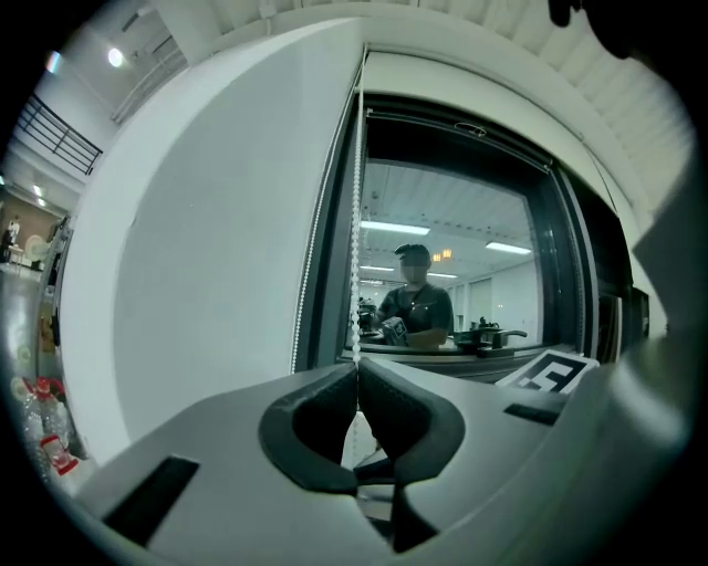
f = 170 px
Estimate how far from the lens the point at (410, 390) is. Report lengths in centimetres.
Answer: approximately 6.5cm
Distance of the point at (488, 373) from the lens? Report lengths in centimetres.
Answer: approximately 29.1cm
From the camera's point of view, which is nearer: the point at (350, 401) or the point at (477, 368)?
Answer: the point at (350, 401)
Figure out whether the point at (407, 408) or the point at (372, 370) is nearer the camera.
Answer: the point at (407, 408)
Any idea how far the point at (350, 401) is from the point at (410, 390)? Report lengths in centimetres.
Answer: approximately 4.8cm
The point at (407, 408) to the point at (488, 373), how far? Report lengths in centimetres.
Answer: approximately 39.1cm
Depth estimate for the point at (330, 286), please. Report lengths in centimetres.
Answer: approximately 31.2cm
